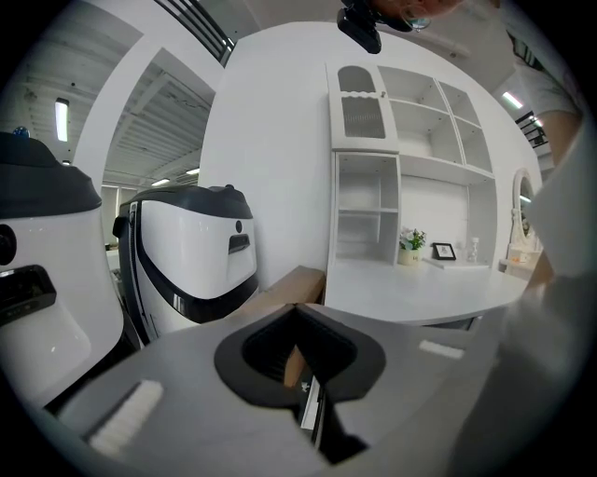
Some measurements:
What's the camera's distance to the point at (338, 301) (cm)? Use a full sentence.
From the lens, the point at (338, 301) is about 30.5 cm away.

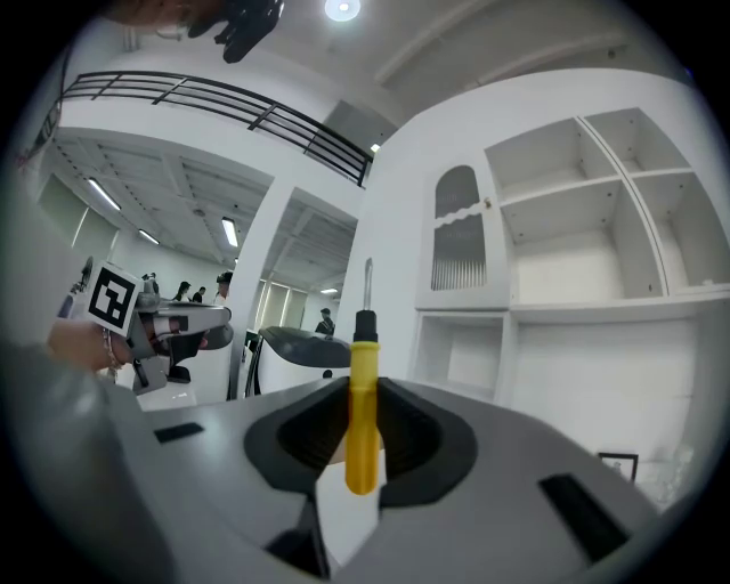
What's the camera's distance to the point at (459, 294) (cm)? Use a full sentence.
From the lens, the point at (459, 294) is about 46.2 cm away.

